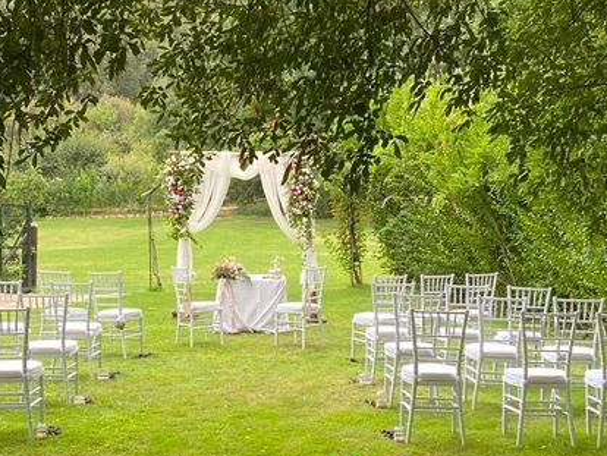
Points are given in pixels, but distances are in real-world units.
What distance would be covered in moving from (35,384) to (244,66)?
5271 millimetres

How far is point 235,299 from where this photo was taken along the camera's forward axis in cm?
1275

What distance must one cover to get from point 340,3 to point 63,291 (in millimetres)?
6791

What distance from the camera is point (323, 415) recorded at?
7993mm

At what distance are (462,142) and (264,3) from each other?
7925 millimetres

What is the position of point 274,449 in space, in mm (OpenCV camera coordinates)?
(-188, 1458, 6874)

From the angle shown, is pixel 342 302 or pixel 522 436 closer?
pixel 522 436

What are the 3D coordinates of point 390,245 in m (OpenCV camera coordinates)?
(1.29, 0.26, 15.64)

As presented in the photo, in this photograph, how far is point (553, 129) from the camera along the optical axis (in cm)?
480

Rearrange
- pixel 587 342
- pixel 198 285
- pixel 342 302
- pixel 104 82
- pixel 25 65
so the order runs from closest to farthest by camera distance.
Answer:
pixel 25 65 < pixel 587 342 < pixel 342 302 < pixel 198 285 < pixel 104 82

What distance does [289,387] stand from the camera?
920 centimetres

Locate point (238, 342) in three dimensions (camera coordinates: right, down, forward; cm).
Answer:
(-76, 133, 1210)

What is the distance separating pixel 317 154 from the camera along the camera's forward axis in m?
4.34

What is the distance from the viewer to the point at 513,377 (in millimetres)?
7135

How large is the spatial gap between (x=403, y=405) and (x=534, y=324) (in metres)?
1.38

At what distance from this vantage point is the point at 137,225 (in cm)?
3162

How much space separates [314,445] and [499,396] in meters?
2.59

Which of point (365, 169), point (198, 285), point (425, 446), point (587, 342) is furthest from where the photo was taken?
point (198, 285)

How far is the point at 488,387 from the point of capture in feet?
31.2

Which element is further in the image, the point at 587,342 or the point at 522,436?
the point at 587,342

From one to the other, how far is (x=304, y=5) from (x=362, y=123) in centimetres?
52

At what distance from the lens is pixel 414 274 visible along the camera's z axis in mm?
14956

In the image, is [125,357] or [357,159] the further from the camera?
[125,357]
